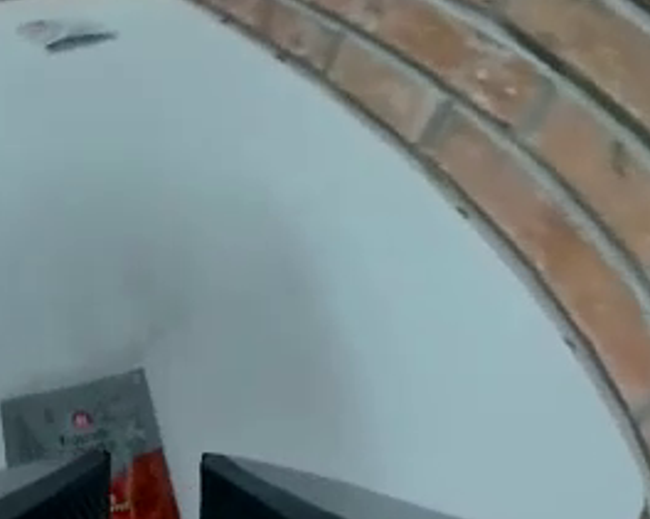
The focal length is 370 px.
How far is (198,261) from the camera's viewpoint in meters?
0.185

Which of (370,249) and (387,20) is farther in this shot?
(387,20)

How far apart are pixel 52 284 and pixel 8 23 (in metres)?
0.400

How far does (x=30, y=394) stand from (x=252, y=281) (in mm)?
121

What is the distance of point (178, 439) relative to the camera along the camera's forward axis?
5.12 inches

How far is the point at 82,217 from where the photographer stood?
0.559 ft

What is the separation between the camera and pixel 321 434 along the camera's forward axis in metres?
0.160

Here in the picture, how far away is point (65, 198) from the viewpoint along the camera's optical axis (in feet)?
0.570

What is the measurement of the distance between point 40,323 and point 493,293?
0.912 ft

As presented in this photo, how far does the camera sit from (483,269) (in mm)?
281

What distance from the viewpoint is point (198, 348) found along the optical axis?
15.7 cm

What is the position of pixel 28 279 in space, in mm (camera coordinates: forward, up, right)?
(136, -8, -138)

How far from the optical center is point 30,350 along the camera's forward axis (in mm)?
119

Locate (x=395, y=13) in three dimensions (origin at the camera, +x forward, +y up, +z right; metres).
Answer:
(0.290, 0.194, 0.069)

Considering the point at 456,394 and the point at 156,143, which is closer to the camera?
the point at 456,394

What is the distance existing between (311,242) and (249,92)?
0.176 m

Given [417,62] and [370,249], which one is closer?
[370,249]
